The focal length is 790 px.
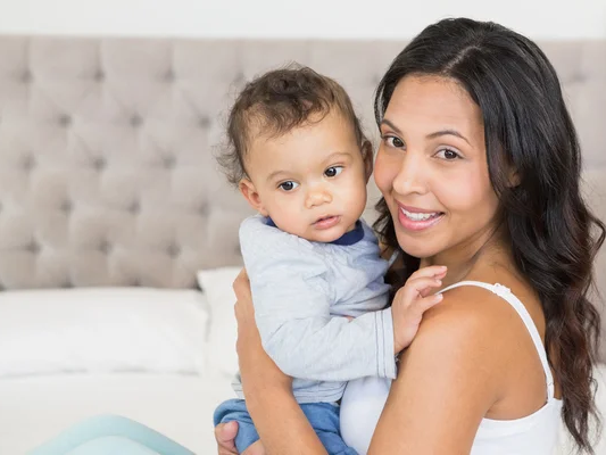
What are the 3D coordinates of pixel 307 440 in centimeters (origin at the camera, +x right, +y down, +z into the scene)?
(1, 34, 127)

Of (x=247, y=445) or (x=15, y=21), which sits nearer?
(x=247, y=445)

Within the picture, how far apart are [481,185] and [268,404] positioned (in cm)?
51

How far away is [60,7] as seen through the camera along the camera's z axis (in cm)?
302

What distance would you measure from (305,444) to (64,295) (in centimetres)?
180

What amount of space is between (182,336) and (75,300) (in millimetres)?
407

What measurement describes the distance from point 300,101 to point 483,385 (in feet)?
1.83

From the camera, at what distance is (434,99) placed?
129cm

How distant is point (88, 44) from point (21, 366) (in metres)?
1.21

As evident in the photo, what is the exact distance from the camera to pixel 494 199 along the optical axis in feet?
4.46

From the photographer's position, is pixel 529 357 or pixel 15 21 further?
pixel 15 21

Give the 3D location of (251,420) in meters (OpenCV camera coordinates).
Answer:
(-0.09, 0.36, 1.46)

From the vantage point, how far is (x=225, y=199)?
303 centimetres

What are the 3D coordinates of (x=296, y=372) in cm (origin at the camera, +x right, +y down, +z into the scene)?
(-1, 23, 127)

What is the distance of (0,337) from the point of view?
8.69ft

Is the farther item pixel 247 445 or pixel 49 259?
pixel 49 259

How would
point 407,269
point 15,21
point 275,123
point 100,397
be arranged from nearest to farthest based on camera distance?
point 275,123 → point 407,269 → point 100,397 → point 15,21

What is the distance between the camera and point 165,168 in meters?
3.05

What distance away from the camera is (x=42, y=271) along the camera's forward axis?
306cm

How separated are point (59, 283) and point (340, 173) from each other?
2.01m

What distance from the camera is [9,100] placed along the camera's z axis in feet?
9.84

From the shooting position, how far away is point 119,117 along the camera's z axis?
3.01 metres

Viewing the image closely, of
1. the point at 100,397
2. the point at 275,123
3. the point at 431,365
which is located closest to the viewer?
the point at 431,365
